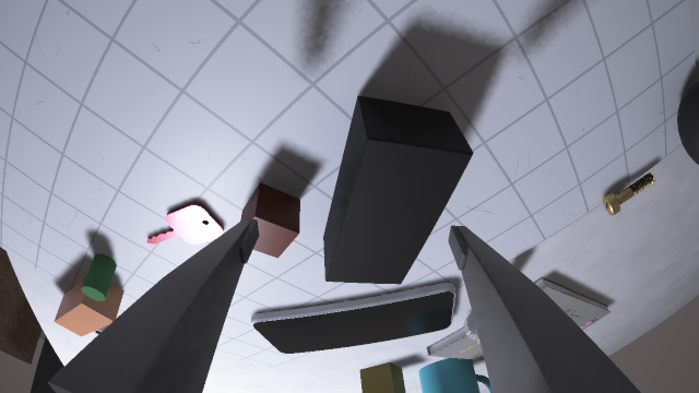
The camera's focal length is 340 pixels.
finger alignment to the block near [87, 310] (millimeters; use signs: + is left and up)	+194, -95
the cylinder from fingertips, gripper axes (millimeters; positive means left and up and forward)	+166, -62, +29
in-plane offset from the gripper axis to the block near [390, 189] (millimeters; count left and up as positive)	-13, +11
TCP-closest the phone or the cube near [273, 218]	cube
